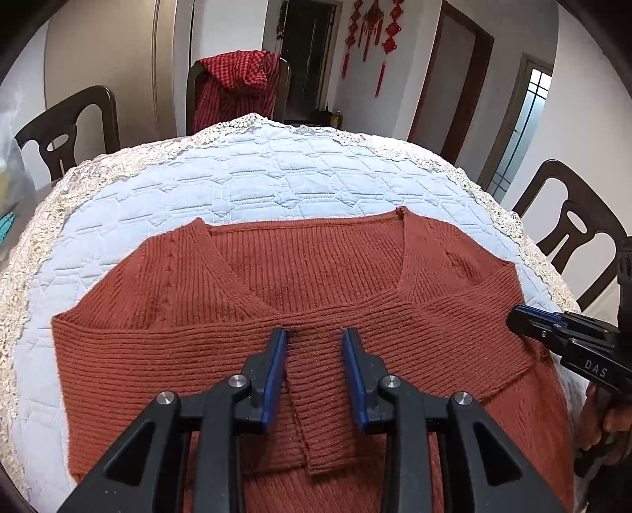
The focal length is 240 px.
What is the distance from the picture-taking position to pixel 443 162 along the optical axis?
1.421 feet

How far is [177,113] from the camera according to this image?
2.209 ft

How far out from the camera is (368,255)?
18.3 cm

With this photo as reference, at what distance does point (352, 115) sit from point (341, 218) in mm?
2934

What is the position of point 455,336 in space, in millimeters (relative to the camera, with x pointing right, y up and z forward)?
(94, -43, 136)

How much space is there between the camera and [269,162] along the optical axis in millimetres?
277

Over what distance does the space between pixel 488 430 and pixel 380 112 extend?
2.644 metres

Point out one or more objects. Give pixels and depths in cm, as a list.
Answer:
- rust-red ribbed knit sweater [300, 276]: 16.1 cm
- red checked cloth [237, 91]: 62.2 cm
- light blue quilted table cover [257, 174]: 25.4 cm

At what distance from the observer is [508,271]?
0.182 metres

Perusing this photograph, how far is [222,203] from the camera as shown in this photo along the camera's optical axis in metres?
0.212

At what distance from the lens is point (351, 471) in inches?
3.28

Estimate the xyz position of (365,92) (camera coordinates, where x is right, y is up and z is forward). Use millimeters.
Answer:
(594, 1972, 2100)

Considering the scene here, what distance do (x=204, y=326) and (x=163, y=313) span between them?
0.032 meters

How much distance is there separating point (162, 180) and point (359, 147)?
299 millimetres

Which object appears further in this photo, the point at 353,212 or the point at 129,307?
the point at 353,212

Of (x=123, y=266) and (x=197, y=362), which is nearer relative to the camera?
(x=197, y=362)

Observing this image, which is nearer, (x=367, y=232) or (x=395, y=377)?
(x=395, y=377)

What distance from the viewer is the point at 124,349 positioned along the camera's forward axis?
103 mm
